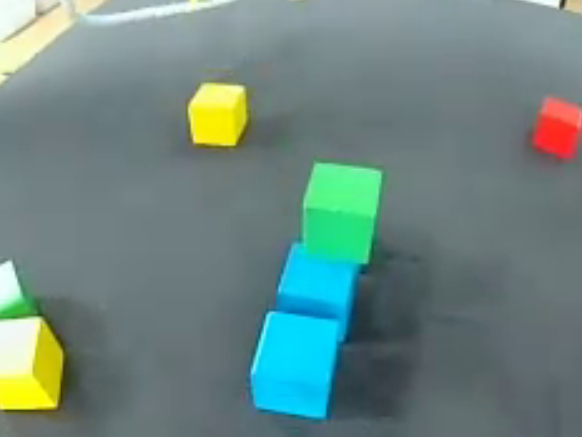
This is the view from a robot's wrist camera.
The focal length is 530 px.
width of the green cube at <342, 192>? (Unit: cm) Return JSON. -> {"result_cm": 2.9}
